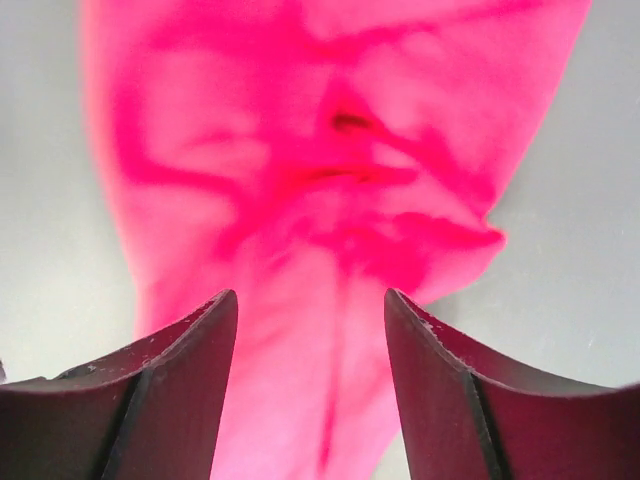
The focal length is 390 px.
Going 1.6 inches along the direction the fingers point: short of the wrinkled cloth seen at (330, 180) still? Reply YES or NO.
YES.

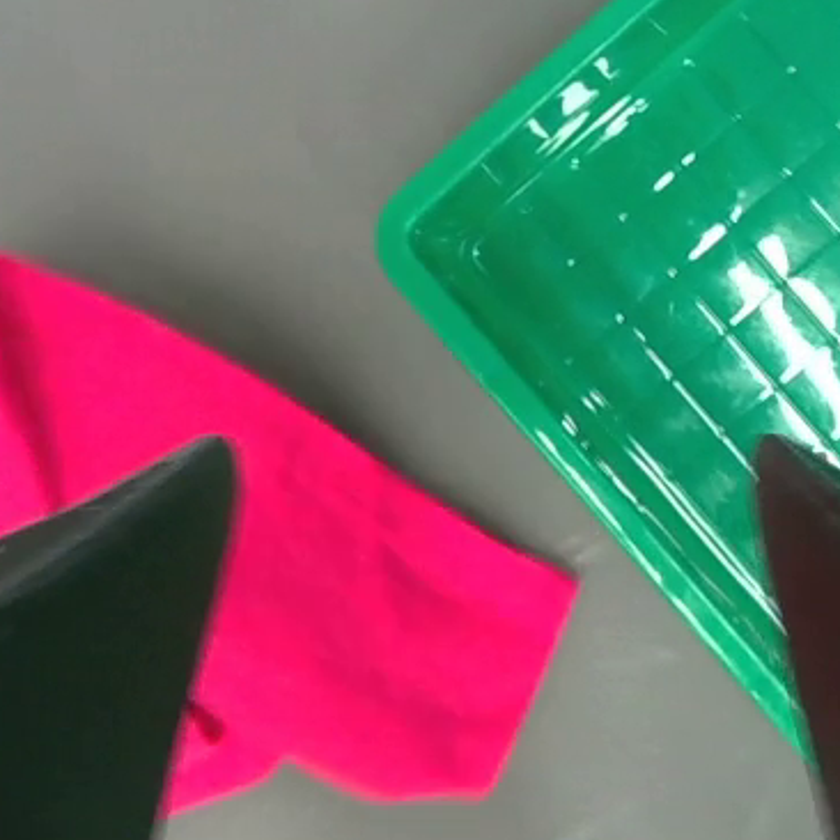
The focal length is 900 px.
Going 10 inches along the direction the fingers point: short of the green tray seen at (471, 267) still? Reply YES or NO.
NO.

